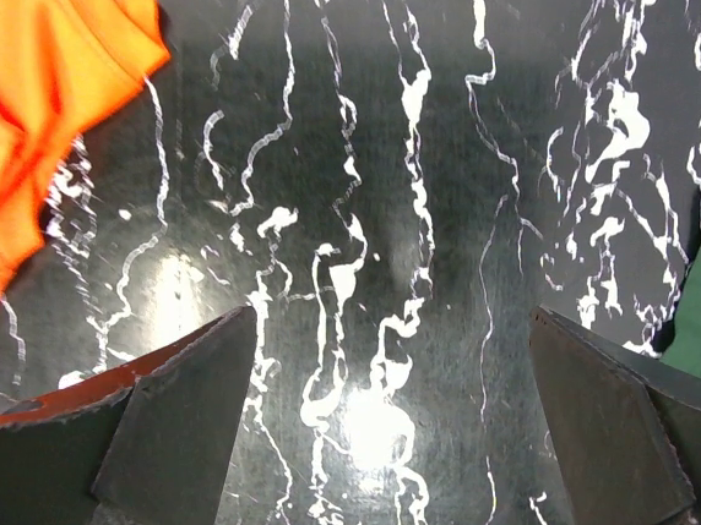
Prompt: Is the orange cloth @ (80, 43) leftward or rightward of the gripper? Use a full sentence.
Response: Measured against the claw, the orange cloth lies left.

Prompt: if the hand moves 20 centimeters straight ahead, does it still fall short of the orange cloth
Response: No

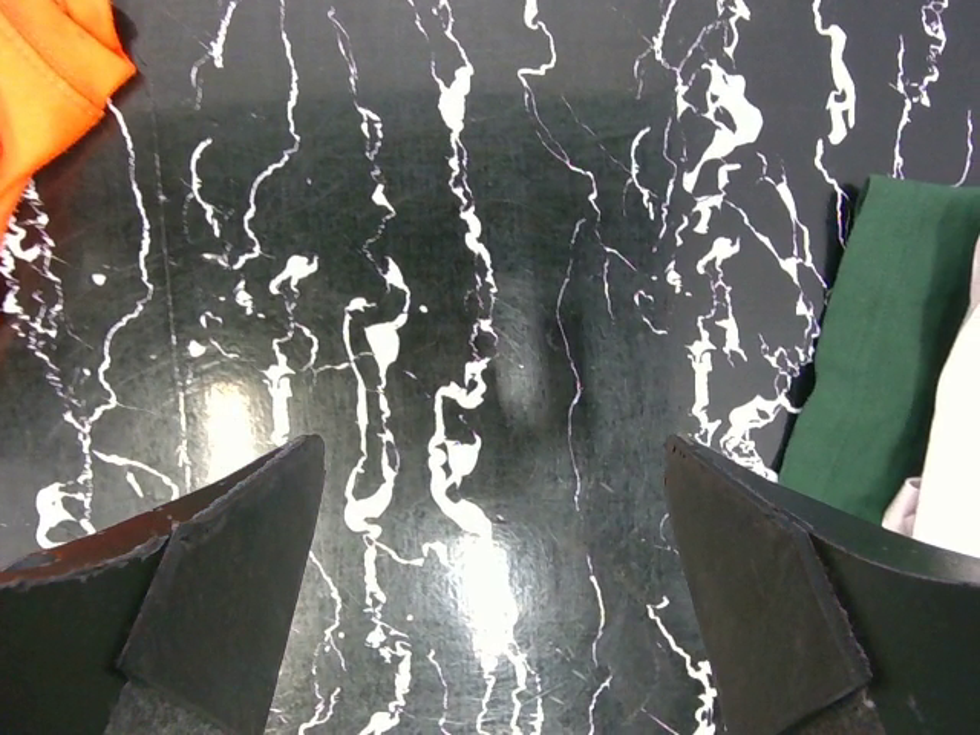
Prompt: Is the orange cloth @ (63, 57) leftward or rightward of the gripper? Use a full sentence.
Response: Measured against the claw, the orange cloth lies left.

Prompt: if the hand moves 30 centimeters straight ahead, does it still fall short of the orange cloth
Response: No

